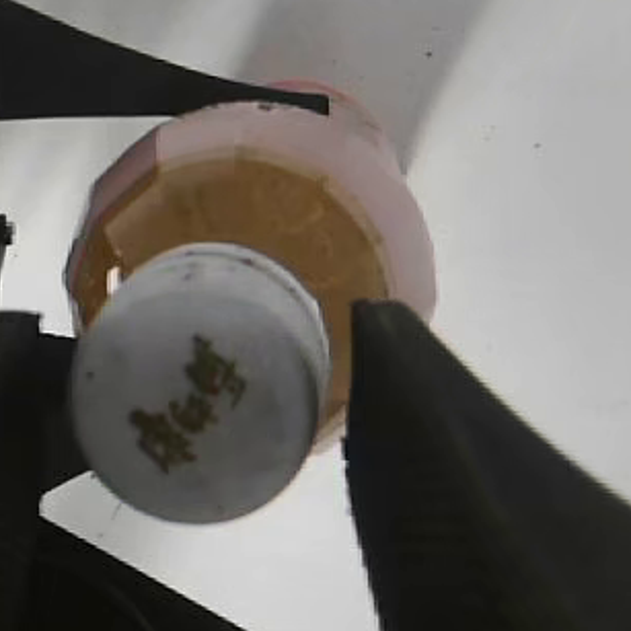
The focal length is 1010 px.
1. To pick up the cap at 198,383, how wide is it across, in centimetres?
2.9 cm
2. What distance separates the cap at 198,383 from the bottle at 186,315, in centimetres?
0.8 cm
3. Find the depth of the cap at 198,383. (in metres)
0.117 m
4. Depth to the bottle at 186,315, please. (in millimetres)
115 mm
